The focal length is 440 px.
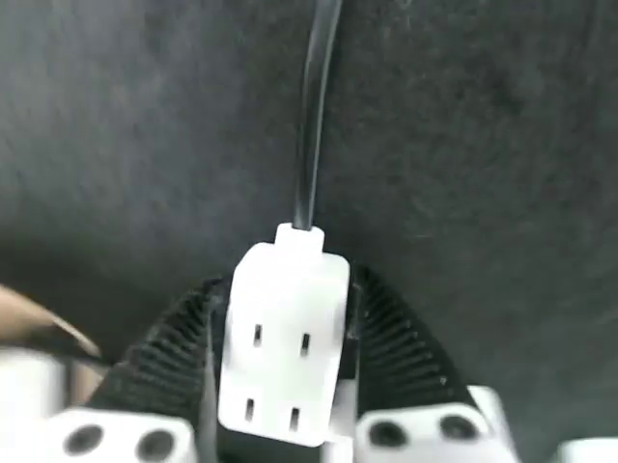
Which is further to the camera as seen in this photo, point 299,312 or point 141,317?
point 141,317

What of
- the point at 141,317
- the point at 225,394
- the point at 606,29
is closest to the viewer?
the point at 606,29

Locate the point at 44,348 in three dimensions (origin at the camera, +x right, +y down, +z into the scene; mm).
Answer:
(-87, 42, 148)

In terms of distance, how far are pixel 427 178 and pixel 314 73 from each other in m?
0.039

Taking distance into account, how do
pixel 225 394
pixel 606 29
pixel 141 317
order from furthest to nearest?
1. pixel 141 317
2. pixel 225 394
3. pixel 606 29

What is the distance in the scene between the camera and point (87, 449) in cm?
7.2

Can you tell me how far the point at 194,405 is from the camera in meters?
0.084

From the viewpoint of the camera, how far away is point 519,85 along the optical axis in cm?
10.2

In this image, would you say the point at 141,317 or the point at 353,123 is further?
the point at 141,317

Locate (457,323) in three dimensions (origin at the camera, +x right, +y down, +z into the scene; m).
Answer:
(0.047, 0.030, 0.134)

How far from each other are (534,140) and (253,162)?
7.0 cm

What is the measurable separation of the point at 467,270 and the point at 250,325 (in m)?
0.063

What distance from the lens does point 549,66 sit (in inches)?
3.92

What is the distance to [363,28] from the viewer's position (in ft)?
0.322

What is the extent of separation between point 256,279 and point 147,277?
0.042m

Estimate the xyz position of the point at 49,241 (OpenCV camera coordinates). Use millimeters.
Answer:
(-74, 5, 129)

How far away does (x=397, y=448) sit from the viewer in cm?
7.3

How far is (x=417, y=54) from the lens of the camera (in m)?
0.100

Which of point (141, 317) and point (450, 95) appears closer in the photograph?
point (450, 95)

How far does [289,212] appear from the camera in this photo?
120 mm

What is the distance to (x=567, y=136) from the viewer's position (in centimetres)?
10.6

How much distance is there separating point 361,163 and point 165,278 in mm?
68

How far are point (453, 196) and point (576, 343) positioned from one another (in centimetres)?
6.5
